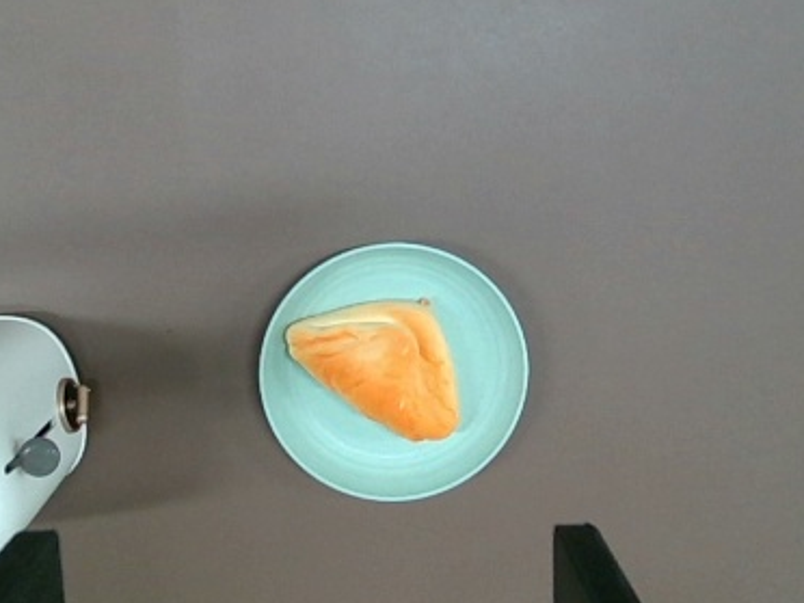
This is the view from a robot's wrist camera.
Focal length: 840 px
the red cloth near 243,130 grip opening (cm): Can't see any red cloth.
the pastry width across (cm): 10
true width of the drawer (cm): No drawer in this image.
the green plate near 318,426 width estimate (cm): 20
